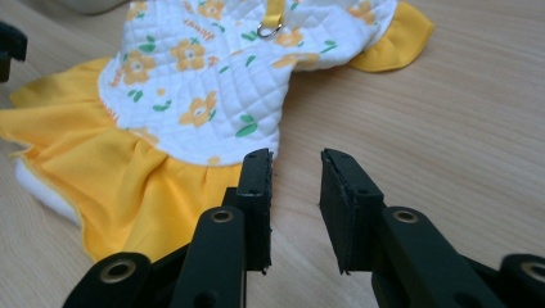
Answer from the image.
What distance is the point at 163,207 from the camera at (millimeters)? 149
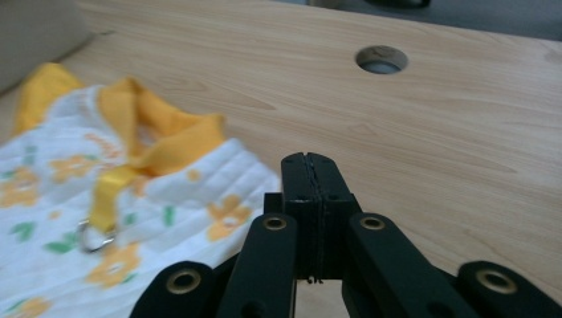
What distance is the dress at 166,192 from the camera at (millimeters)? 163
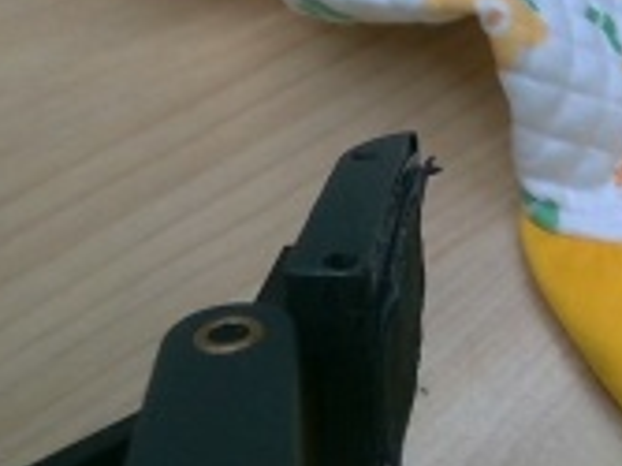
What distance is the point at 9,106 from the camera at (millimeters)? 226
